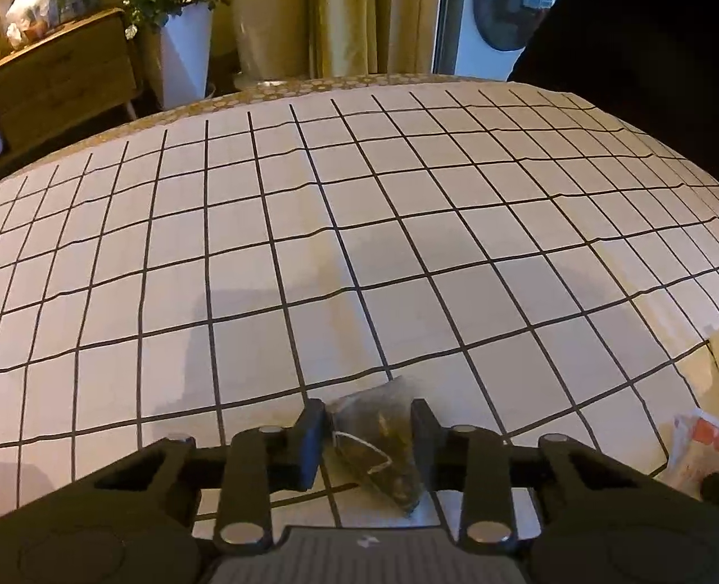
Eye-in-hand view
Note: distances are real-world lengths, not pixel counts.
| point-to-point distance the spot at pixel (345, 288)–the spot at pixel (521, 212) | 5.1 inches |
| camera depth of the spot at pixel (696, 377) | 6.8 inches |
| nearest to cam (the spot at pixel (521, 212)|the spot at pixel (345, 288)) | the spot at pixel (345, 288) |
